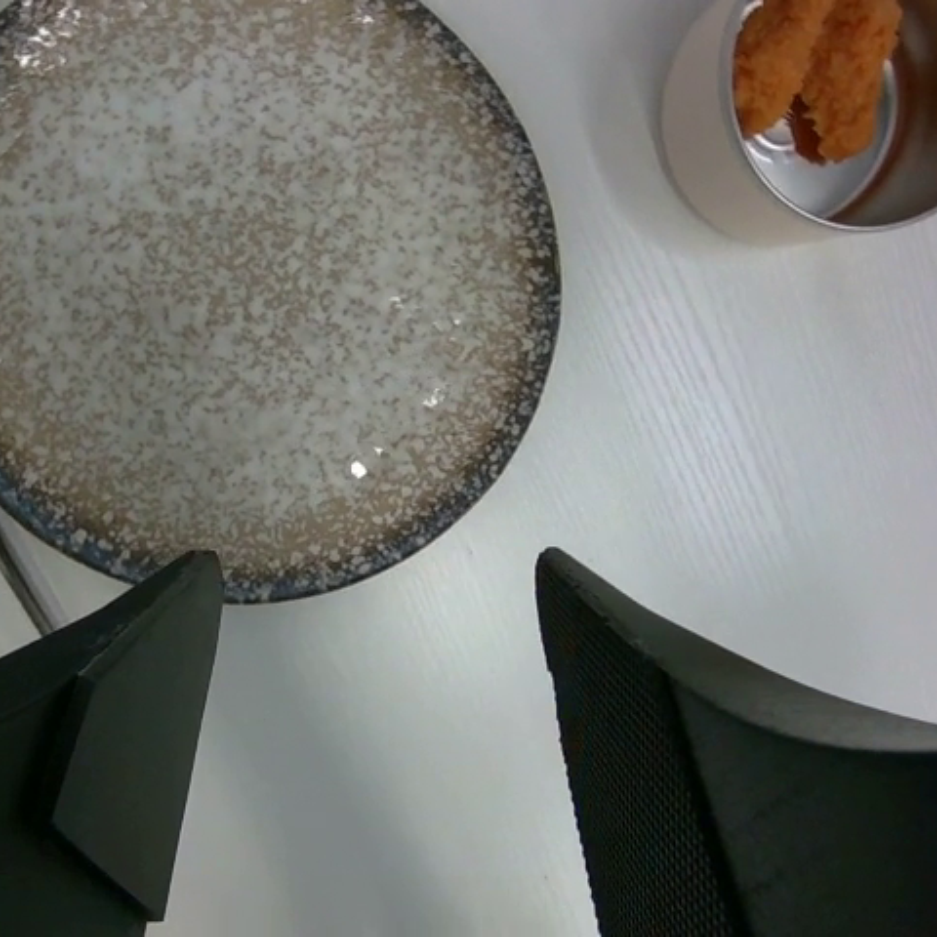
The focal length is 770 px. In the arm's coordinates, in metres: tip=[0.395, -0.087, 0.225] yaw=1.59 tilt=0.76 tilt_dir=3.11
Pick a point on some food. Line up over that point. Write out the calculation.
Food: pixel (811, 57)
Spot straight below the gripper: (359, 463)
Offset right in the picture ~ 0.183 m
Offset up in the picture ~ 0.167 m
Picture right, in the arm's axes = (cos(yaw), sin(yaw)) = (cos(1.59), sin(1.59)) = (-0.019, 1.000)
Picture up, in the arm's axes = (-sin(yaw), cos(yaw)) = (-1.000, -0.019)
Move = offset right * picture right + offset up * picture up = 0.183 * (-0.019, 1.000) + 0.167 * (-1.000, -0.019) = (-0.170, 0.180) m
New position = tip + move = (0.395, -0.087) + (-0.170, 0.180) = (0.225, 0.093) m
Distance to move = sqrt((-0.170)**2 + 0.180**2) = 0.248 m
Lined up before moving (within 0.02 m)? 0.248 >= 0.02, so no
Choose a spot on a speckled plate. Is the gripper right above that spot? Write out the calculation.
Speckled plate: pixel (225, 248)
Spot straight below the gripper: (359, 463)
Offset right in the picture ~ -0.057 m
Offset up in the picture ~ 0.095 m
Picture right, in the arm's axes = (cos(yaw), sin(yaw)) = (cos(1.59), sin(1.59)) = (-0.019, 1.000)
Picture up, in the arm's axes = (-sin(yaw), cos(yaw)) = (-1.000, -0.019)
Move = offset right * picture right + offset up * picture up = -0.057 * (-0.019, 1.000) + 0.095 * (-1.000, -0.019) = (-0.094, -0.059) m
New position = tip + move = (0.395, -0.087) + (-0.094, -0.059) = (0.301, -0.146) m
Distance to move = sqrt((-0.094)**2 + (-0.059)**2) = 0.111 m
Lined up (within 0.02 m)? 0.111 >= 0.02, so no
